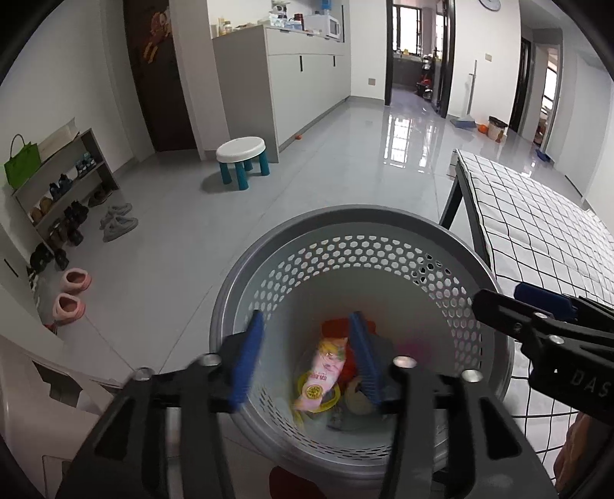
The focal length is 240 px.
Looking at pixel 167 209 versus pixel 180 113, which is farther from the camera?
pixel 180 113

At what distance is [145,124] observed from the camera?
1.62 m

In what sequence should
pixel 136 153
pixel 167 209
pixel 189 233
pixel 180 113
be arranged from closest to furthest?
pixel 189 233 → pixel 167 209 → pixel 180 113 → pixel 136 153

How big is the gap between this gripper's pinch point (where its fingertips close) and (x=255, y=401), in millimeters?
88

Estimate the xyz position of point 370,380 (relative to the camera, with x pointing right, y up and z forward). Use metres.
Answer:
(0.022, -0.043, 0.071)

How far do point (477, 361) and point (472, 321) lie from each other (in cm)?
4.5

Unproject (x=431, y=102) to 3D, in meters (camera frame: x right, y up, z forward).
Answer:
(2.056, 2.560, 2.883)

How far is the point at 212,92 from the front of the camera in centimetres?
107.0

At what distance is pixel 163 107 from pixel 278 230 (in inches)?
83.04

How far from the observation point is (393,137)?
1645mm

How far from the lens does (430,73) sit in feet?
9.32

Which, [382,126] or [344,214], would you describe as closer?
[344,214]

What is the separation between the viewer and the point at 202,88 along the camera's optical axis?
1.05 meters

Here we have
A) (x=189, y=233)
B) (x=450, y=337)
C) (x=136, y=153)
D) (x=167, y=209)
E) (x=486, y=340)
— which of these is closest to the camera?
(x=486, y=340)

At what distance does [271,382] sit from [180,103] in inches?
79.52

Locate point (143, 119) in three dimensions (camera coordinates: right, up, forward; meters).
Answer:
(-1.583, 1.328, 1.570)

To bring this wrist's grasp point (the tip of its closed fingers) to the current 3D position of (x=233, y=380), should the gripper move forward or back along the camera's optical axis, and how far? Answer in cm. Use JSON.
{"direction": "back", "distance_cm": 6.1}

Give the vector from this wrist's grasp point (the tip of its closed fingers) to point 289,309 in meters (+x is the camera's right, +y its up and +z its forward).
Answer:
(-0.023, -0.033, 0.168)

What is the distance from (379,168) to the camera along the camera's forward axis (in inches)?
50.33

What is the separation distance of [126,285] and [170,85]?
1.59 metres

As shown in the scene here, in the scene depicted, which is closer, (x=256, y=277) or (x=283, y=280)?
(x=256, y=277)

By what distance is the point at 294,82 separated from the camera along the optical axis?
3.928ft

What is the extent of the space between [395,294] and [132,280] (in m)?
0.99

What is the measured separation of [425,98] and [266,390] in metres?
4.71

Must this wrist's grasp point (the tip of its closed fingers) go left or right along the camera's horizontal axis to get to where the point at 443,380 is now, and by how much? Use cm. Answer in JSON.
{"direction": "right", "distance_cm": 4.9}

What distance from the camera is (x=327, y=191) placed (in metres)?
1.11

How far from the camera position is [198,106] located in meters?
1.16
